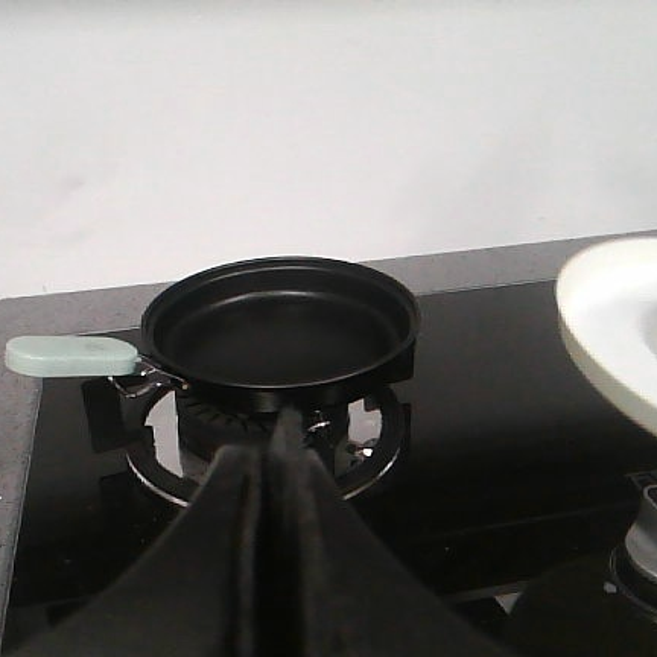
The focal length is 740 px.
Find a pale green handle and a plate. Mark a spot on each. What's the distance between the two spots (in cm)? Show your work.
Pale green handle: pixel (38, 356), depth ≈ 35.2 cm
Plate: pixel (633, 333), depth ≈ 36.4 cm
Gap across the image ≈ 28.5 cm
Depth gap = 36.4 - 35.2 = 1.2 cm
Straight-line distance = √(gap across the image² + depth gap²) = √(28.5² + 1.2²) = 28.5 cm
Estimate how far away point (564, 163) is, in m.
0.740
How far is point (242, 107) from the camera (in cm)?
65.1
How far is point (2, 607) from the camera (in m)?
0.369
